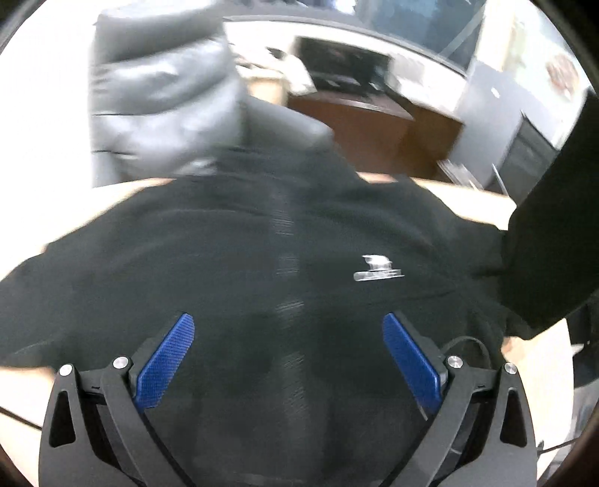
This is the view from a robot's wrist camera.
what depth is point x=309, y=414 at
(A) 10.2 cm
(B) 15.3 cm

B

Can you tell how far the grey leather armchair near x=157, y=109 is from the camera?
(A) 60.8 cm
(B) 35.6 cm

A

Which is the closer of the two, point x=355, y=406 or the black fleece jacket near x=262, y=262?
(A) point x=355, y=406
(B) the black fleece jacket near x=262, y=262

A

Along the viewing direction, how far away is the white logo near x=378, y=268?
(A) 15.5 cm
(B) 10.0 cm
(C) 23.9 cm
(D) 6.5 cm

C

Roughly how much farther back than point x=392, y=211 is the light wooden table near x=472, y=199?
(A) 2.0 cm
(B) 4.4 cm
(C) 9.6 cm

C

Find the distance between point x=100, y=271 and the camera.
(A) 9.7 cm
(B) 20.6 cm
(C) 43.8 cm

B

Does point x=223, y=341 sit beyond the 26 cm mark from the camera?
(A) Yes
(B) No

B

